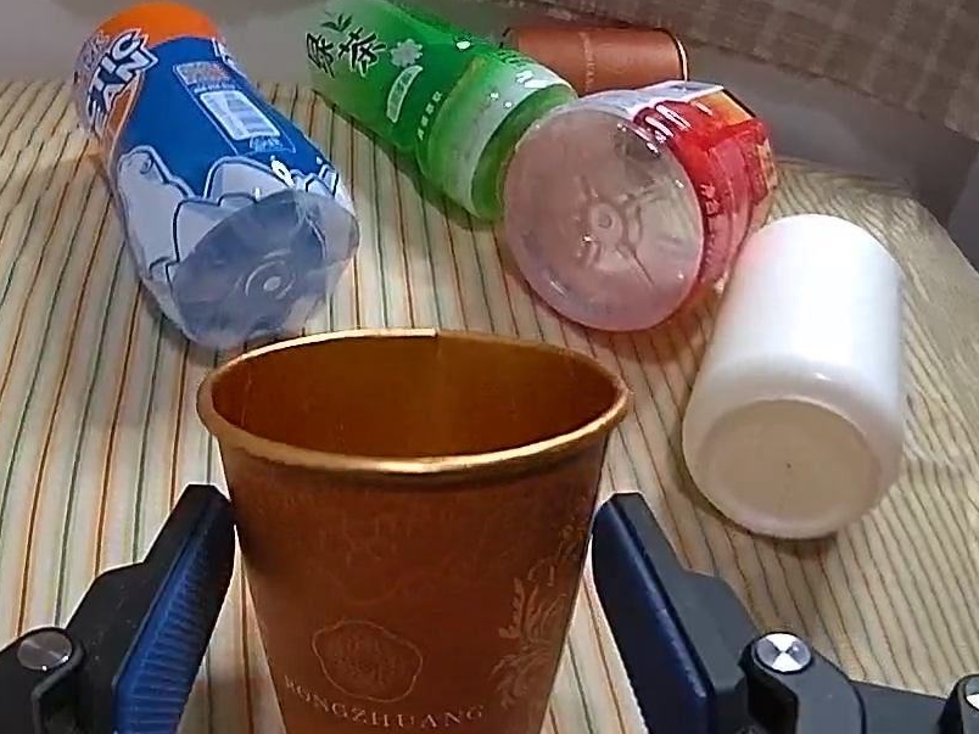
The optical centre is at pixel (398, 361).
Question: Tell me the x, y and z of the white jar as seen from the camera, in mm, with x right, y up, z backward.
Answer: 110, -32, -192

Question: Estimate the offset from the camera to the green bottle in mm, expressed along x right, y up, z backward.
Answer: 15, 86, -280

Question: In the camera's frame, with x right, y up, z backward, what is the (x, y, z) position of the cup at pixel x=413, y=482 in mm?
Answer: 1, -21, -97

